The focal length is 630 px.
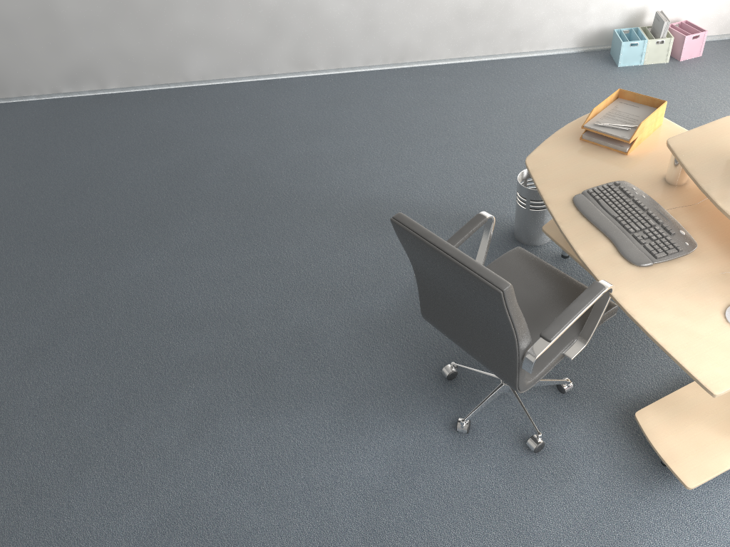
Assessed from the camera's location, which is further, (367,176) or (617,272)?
(367,176)

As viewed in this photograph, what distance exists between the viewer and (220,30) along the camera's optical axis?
201 inches

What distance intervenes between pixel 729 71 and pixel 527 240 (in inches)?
97.0

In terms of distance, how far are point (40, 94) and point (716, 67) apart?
5.52 m

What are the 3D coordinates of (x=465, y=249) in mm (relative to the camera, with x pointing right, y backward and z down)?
(549, -3468, -131)

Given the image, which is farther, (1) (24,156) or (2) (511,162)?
(1) (24,156)

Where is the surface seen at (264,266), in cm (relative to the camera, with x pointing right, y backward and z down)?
(-56, -356, -4)

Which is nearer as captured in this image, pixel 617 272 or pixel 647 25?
pixel 617 272

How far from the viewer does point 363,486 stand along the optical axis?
250 centimetres

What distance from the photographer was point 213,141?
4.67 metres

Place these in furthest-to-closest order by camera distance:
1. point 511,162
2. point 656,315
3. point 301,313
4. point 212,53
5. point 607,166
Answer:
point 212,53, point 511,162, point 301,313, point 607,166, point 656,315

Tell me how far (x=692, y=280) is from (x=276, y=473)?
68.0 inches

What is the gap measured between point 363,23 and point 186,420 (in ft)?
11.6

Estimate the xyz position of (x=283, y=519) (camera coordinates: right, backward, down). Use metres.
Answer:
(-0.31, -2.43, 0.95)

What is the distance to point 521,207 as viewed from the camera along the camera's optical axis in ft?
10.9

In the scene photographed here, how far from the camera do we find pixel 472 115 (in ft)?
14.9

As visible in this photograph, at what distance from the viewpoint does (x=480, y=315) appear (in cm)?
204

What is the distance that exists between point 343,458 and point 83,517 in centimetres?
106

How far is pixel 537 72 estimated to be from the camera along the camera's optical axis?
16.1 feet

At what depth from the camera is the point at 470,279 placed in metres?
1.85

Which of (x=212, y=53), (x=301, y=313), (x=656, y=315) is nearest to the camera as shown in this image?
(x=656, y=315)

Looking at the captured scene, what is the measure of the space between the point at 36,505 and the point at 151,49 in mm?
3885

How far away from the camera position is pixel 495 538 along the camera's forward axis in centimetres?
229
